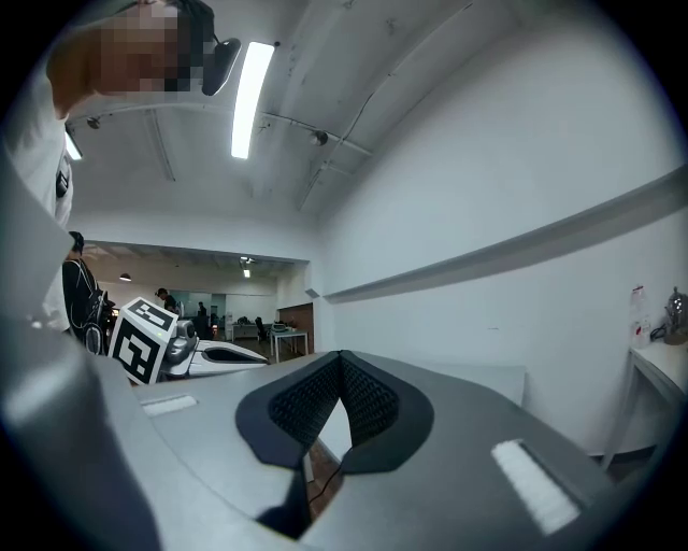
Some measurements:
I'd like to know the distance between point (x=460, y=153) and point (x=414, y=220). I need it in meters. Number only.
0.635

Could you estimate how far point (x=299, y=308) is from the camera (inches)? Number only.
174.1

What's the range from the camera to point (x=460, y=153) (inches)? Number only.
34.1

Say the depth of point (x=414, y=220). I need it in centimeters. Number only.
125.2

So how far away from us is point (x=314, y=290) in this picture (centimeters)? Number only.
275.8

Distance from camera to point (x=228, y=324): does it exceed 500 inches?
no

